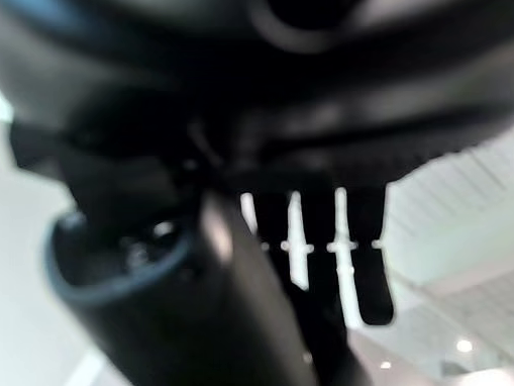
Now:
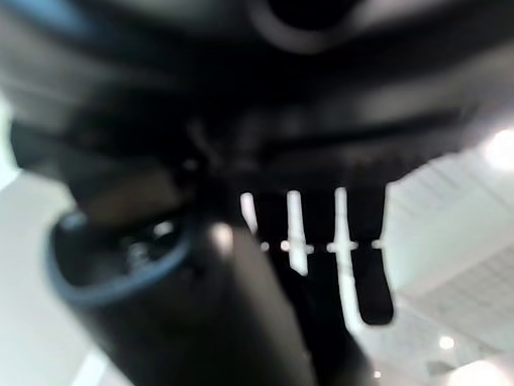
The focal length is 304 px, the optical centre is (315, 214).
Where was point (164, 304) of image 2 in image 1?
on the gripper
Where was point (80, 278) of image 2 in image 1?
on the gripper
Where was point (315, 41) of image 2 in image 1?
on the gripper
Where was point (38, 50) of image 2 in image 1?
on the gripper
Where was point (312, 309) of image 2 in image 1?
on the gripper
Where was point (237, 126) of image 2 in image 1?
on the gripper
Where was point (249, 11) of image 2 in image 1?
on the gripper
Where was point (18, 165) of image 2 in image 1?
on the gripper
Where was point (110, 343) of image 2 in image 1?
on the gripper
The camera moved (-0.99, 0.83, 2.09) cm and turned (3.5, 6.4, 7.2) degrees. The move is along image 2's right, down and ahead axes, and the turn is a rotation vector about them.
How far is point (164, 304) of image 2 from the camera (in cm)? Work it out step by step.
In image 1: it moves with the camera, so can't triangulate
Depth by eye ≈ 5.2 cm
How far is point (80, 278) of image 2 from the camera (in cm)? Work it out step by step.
In image 1: it moves with the camera, so can't triangulate
Depth by eye ≈ 5.2 cm
